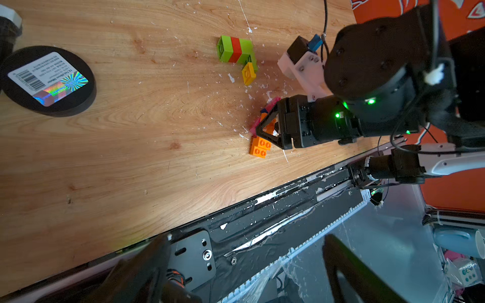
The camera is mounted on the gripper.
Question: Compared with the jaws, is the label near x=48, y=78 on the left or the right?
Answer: left

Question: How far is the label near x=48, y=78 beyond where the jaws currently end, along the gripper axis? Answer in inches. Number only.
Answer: 6.1

